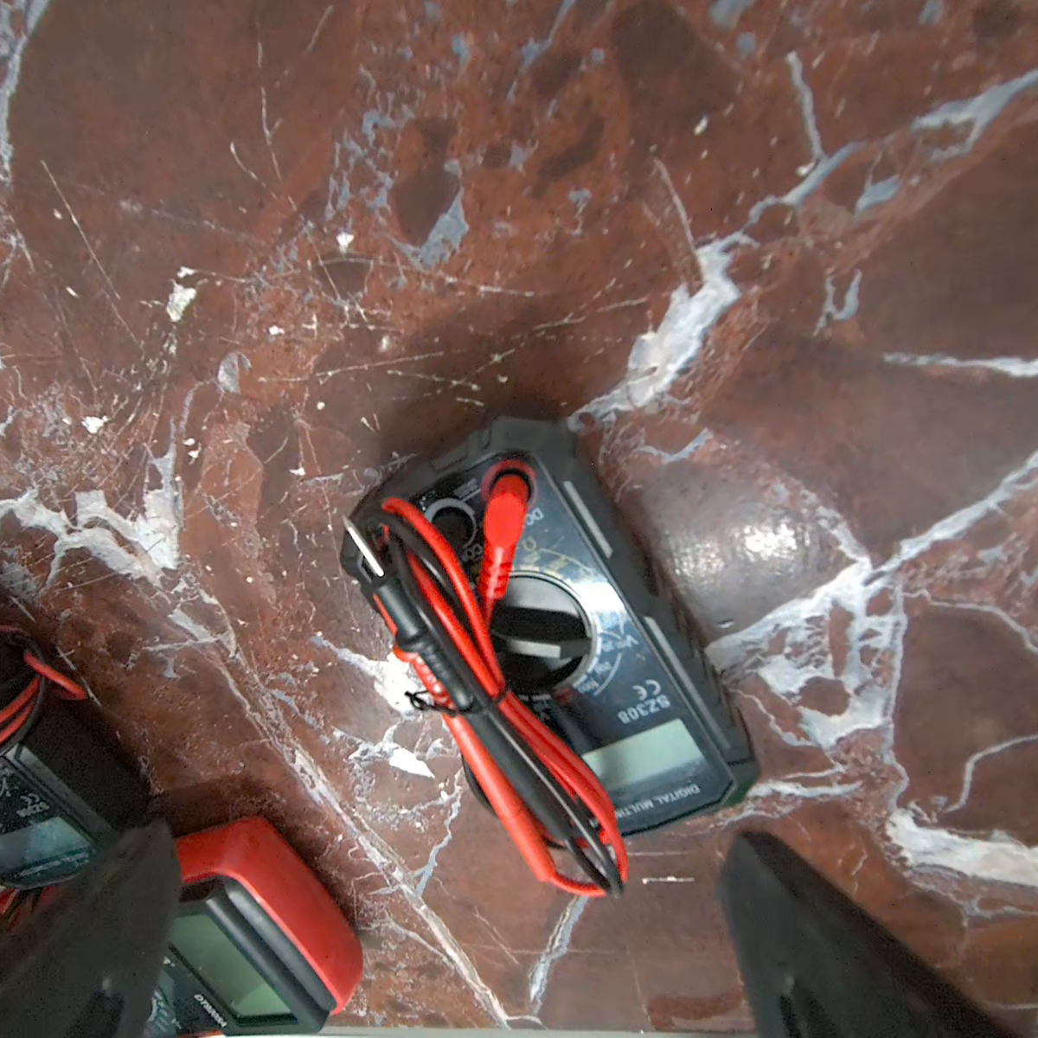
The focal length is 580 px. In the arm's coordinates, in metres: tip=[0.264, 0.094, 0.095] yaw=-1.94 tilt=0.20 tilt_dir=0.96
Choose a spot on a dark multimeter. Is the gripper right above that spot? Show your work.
Dark multimeter: pixel (599, 654)
Going straight down, the gripper lands at: (484, 685)
Gap right in the image ≈ 0.026 m
Gap up in the image ≈ -0.003 m
Image right, in the arm's axes = (cos(yaw), sin(yaw)) = (cos(-1.94), sin(-1.94)) = (-0.361, -0.933)
Image up, in the arm's axes = (-sin(yaw), cos(yaw)) = (0.933, -0.361)
Move = gap right · image right + gap up · image up = 0.026 · (-0.361, -0.933) + (-0.003) · (0.933, -0.361) = (-0.012, -0.023) m
Goal = tip + move = (0.264, 0.094) + (-0.012, -0.023) = (0.252, 0.071) m
Distance to move = √((-0.012)² + (-0.023)²) = 0.026 m
Lined up (within 0.02 m)? 0.026 ≥ 0.02, so no
